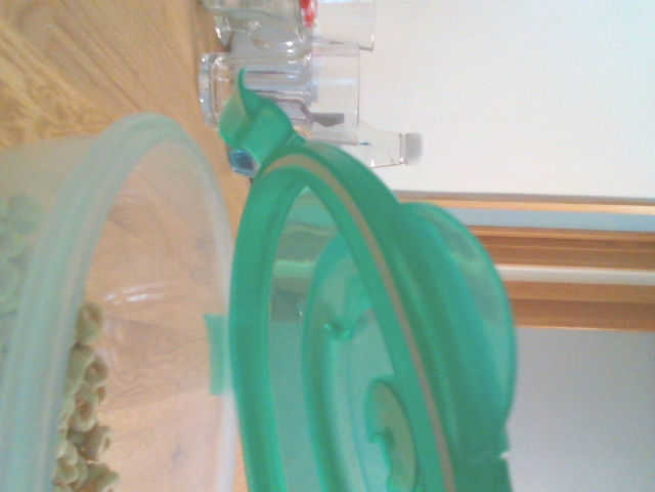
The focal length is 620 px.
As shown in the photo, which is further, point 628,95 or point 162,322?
point 628,95

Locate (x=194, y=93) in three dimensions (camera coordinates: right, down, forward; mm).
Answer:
(-113, -123, 524)

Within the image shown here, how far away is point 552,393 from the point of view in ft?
7.169

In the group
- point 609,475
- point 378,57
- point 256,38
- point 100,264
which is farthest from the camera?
point 609,475

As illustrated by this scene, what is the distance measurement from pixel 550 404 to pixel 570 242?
0.567 m

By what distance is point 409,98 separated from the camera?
39.15 inches

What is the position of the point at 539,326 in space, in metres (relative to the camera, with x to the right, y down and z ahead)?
(0.751, 0.307, 2.226)

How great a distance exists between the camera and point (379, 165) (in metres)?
0.663

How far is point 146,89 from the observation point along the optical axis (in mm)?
413

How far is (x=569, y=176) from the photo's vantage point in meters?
1.184

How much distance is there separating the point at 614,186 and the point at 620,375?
1284 millimetres

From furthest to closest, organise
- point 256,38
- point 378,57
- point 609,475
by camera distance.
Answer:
1. point 609,475
2. point 378,57
3. point 256,38

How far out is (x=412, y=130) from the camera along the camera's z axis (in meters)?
1.070

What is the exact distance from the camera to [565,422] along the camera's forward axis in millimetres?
2170

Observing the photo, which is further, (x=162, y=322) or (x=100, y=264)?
(x=162, y=322)

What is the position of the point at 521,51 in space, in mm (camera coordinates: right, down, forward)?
(276, -271, 898)

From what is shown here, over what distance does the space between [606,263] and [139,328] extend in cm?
201.3

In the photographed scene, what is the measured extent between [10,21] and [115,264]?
0.153 metres

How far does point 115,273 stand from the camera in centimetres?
36.6

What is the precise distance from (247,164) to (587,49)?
540mm

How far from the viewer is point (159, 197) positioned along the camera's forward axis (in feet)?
1.459

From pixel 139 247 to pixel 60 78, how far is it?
0.135 meters

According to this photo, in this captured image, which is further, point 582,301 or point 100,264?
point 582,301
